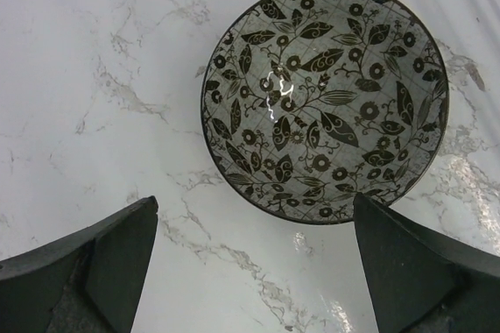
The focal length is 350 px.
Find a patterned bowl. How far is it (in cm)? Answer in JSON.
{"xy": [324, 103], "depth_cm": 21.1}
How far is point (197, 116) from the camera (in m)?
0.258
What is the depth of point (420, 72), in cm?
16.3
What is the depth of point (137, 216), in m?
0.126
